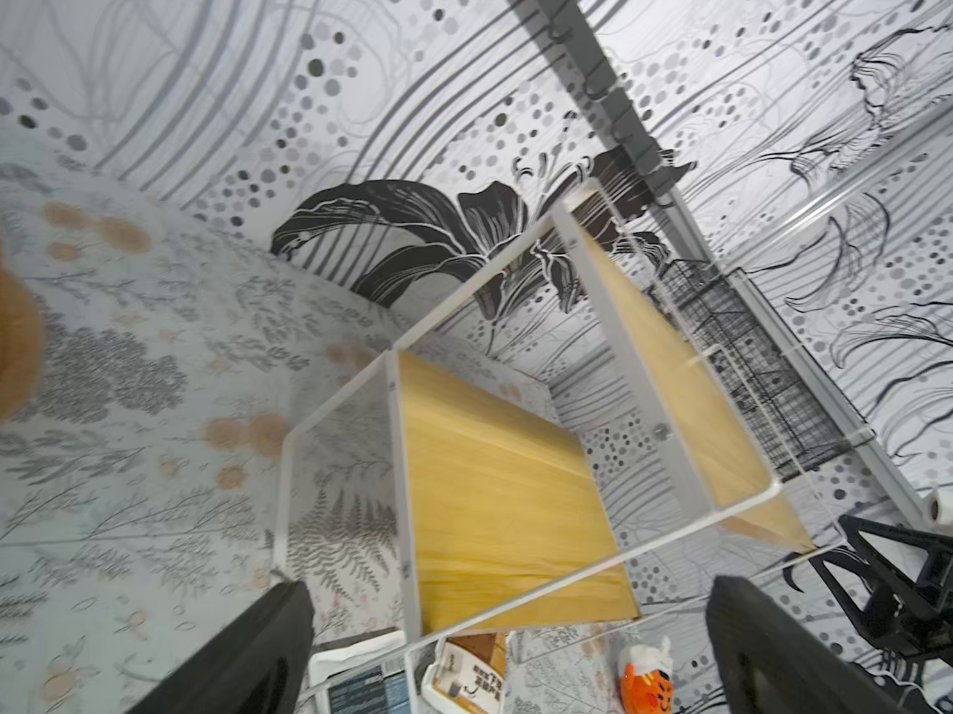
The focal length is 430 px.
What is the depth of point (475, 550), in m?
0.31
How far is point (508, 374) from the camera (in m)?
0.88
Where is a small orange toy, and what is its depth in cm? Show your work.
Location: (647, 689)
Endpoints: (620, 683), (670, 682)
Size in pixels = sqrt((670 - 620)^2 + (683 - 682)^2) = 50 px
Real size: about 6.9 cm
Depth = focal length * real size / size in pixels = 430 * 6.9 / 50 = 59.3 cm
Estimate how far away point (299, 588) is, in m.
0.10
